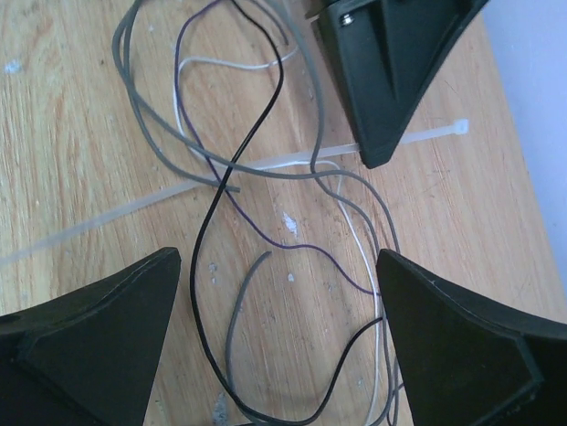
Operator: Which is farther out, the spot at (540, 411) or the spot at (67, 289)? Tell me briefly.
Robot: The spot at (67, 289) is the farther one.
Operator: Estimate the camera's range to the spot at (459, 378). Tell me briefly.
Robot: Roughly 8.2 cm from the viewpoint.
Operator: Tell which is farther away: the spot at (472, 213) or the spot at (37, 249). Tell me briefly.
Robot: The spot at (472, 213) sits farther back.
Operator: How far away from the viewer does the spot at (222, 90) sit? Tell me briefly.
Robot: Close to 23.0 cm.
